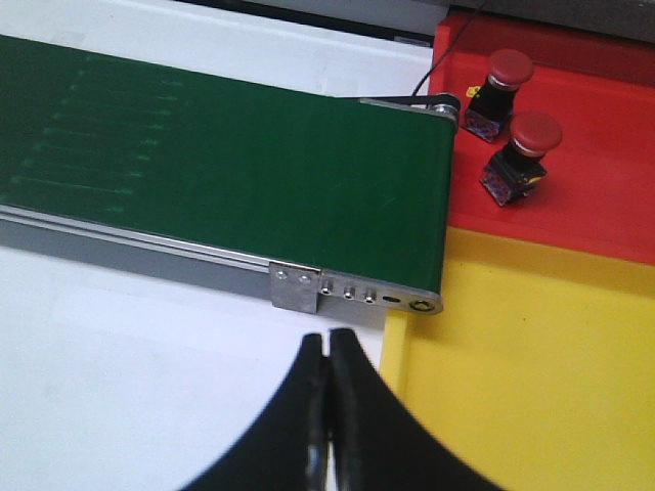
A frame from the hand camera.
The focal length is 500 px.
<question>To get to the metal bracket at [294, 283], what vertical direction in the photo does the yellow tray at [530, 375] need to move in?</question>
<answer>Up</answer>
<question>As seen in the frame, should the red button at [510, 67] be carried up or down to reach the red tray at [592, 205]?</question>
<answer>Down</answer>
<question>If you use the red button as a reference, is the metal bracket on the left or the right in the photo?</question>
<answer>Left</answer>
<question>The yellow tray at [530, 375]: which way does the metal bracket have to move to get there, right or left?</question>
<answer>Right</answer>
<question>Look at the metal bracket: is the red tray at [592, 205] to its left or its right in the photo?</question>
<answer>Right</answer>
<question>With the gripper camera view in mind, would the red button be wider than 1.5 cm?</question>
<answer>Yes</answer>
